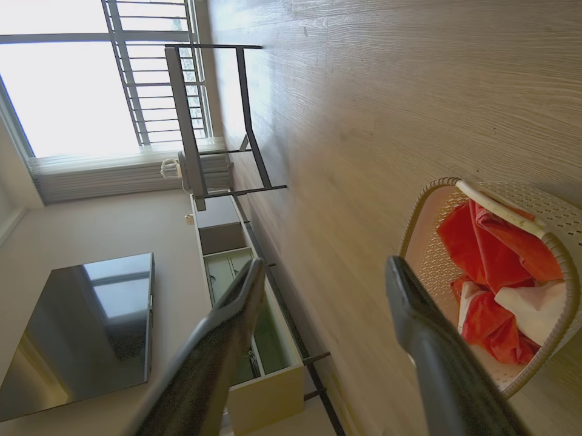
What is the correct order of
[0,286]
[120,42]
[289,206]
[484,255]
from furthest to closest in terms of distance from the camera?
[120,42]
[0,286]
[289,206]
[484,255]

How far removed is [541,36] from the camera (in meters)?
0.339

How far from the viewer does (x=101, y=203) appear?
3375 mm

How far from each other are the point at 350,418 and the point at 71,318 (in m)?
1.754

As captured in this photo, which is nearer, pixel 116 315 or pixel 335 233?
pixel 335 233

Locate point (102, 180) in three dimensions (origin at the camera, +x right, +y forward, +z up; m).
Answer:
(-2.046, 3.458, 0.408)

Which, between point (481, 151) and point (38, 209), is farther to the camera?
point (38, 209)

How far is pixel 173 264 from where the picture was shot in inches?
99.08

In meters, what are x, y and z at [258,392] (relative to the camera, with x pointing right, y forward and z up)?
(-0.140, 1.331, -0.765)

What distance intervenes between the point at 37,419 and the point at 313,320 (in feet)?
4.656

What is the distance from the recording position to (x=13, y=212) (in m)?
3.183

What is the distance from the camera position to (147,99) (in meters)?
3.429

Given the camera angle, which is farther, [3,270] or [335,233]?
[3,270]

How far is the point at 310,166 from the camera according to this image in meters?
1.237

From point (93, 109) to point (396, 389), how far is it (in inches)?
149.60

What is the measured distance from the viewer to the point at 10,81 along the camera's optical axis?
2988mm

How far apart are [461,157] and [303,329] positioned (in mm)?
1510

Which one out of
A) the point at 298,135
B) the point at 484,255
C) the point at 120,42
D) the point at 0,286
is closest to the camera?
the point at 484,255

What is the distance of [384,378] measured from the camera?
0.920 m

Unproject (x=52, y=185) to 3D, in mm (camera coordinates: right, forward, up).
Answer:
(-2500, 3345, 341)

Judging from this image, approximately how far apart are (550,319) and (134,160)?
3818mm

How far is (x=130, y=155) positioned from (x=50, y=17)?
1404 millimetres

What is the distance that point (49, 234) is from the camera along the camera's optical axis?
290.7cm
